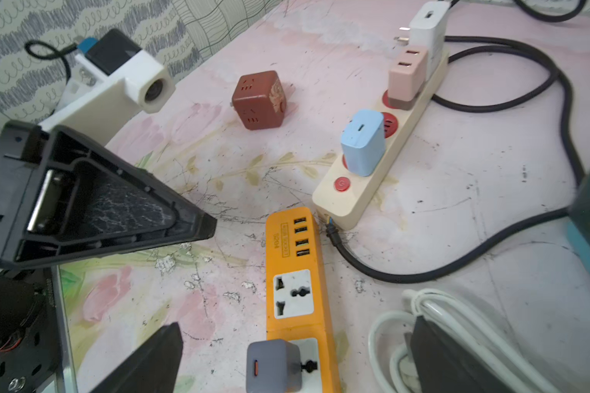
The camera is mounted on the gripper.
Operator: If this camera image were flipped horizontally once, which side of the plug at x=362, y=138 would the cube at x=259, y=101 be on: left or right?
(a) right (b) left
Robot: a
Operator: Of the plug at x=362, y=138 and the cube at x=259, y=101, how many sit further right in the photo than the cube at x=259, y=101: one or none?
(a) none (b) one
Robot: b
